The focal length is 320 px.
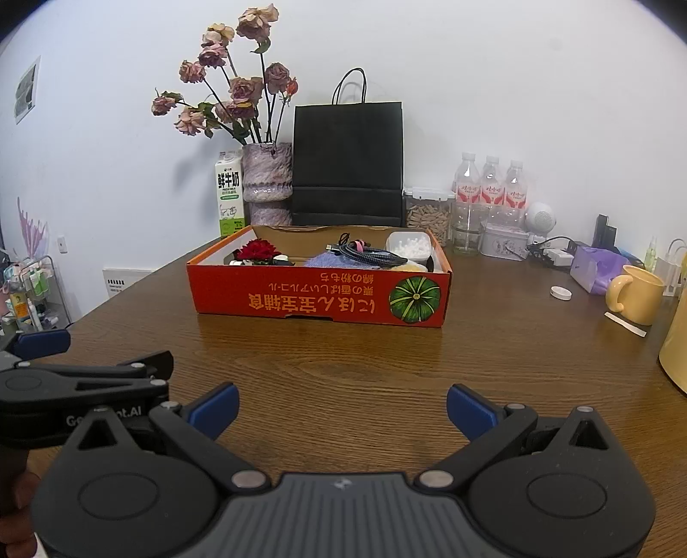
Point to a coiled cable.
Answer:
[369, 254]

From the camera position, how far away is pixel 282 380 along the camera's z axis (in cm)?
29.3

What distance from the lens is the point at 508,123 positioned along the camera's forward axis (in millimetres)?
618

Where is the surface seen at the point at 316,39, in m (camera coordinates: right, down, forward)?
(-0.074, -0.711, 0.613)

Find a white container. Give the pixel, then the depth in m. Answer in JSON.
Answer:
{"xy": [408, 246], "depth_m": 0.469}

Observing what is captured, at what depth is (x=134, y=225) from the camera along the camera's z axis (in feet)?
3.262

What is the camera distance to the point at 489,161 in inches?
26.06

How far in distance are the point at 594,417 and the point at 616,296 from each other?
485 mm

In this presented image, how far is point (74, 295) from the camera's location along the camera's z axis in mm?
1280

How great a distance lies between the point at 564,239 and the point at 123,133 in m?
1.492

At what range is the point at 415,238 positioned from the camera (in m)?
0.472

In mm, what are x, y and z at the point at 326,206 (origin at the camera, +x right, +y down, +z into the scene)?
(-41, -240, 713)

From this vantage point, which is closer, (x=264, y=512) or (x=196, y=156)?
(x=264, y=512)

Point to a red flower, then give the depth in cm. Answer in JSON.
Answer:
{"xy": [256, 250], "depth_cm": 45.0}

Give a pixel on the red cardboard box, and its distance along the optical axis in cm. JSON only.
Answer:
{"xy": [320, 296], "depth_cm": 37.2}

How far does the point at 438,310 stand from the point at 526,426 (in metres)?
0.297

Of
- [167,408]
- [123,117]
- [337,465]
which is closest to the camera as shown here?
[167,408]

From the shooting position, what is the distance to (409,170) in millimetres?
738

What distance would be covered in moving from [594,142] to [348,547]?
972 millimetres

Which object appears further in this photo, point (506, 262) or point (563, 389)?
point (506, 262)

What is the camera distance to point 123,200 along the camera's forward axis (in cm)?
95.6
